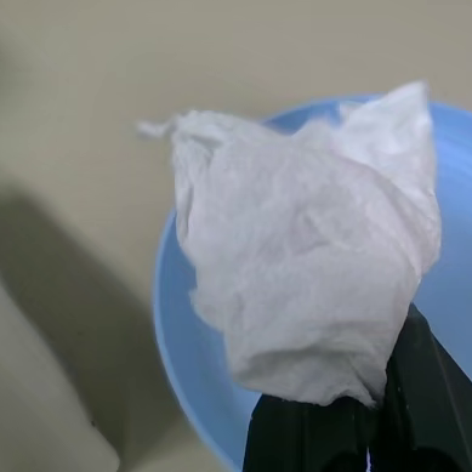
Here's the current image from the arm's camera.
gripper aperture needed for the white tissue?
1.5 inches.
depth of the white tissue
2.7 inches.
